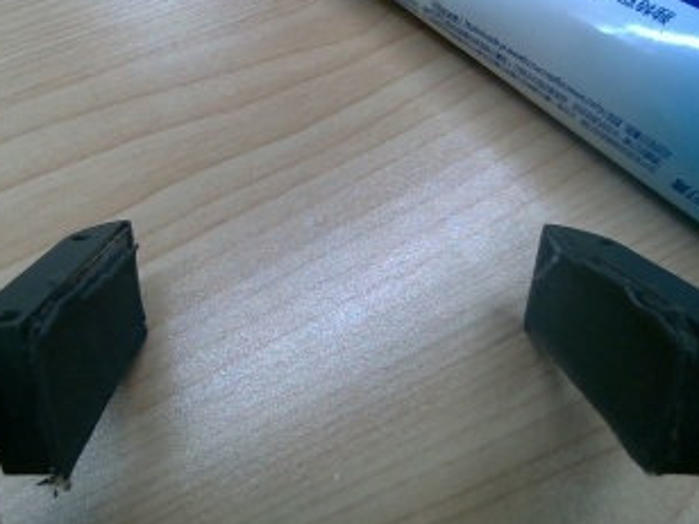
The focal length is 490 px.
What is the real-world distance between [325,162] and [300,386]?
55 mm

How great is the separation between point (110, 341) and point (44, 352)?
19 mm

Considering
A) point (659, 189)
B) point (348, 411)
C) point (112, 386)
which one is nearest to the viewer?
point (112, 386)

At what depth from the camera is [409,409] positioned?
0.100 m

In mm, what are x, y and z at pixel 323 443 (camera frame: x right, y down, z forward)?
(-5, 35, 95)

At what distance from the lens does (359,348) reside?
104 mm

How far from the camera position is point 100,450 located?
9.0cm

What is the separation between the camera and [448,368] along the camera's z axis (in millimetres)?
105

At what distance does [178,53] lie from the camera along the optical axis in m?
0.131

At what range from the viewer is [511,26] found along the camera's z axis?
0.394ft

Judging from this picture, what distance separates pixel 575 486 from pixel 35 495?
0.101m

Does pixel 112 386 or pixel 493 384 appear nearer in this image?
pixel 112 386

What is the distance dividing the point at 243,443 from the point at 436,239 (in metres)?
0.062

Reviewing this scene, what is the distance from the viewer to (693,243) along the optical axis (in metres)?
0.125

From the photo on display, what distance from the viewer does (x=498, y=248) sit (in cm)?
11.8

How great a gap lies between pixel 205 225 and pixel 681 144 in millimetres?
105

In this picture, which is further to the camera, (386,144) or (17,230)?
(386,144)

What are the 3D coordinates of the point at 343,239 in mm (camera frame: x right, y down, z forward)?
(-2, -5, 114)

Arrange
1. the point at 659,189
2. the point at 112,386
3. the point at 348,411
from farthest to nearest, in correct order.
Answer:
the point at 659,189
the point at 348,411
the point at 112,386

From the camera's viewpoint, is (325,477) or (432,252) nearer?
(325,477)

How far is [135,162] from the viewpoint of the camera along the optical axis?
0.116 meters

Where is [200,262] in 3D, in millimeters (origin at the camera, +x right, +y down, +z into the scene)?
(-33, 0, 108)

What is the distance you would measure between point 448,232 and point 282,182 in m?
0.041
